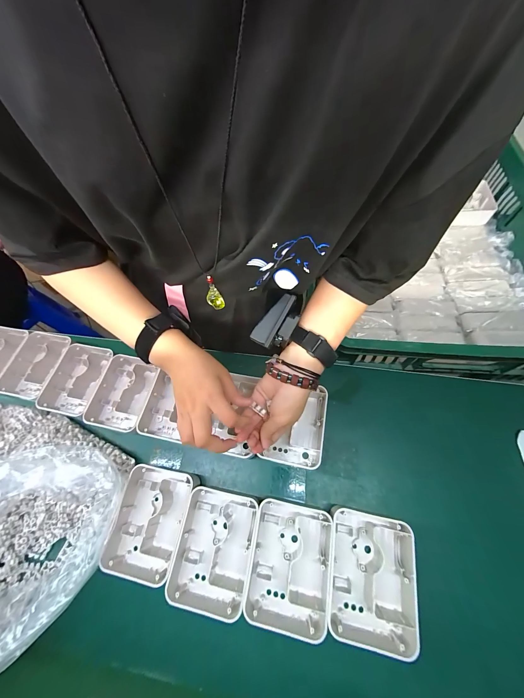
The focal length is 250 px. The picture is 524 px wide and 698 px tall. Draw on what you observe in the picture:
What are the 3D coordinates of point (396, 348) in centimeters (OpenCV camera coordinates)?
(21.5, -0.1, 39.9)

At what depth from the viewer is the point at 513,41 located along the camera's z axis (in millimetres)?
115

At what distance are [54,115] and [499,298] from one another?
74.2 centimetres

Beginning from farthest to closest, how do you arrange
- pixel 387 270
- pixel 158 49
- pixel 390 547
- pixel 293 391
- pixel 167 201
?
pixel 390 547 → pixel 293 391 → pixel 387 270 → pixel 167 201 → pixel 158 49

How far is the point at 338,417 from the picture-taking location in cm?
42.6

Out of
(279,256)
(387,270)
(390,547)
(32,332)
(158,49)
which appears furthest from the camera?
(32,332)

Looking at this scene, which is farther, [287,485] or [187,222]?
[287,485]

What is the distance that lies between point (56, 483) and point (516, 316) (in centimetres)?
86.1

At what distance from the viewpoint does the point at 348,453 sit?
397 millimetres

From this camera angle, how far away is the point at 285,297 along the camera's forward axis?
0.30 meters

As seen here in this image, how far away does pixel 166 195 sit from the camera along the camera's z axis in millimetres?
180

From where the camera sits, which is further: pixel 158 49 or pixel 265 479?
pixel 265 479

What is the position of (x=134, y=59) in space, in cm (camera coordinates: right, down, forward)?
(-6.5, -14.8, 12.7)

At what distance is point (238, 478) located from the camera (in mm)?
395

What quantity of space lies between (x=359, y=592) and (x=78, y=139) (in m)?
0.53

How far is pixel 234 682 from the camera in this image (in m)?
0.34

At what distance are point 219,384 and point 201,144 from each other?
215 millimetres

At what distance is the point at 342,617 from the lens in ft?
1.01

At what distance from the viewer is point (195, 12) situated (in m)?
0.12

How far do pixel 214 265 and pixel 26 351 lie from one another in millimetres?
486

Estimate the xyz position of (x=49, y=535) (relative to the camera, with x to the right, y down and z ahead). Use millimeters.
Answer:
(-309, 272, 363)

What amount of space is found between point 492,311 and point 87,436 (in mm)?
812

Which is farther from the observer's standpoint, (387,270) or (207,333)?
(207,333)
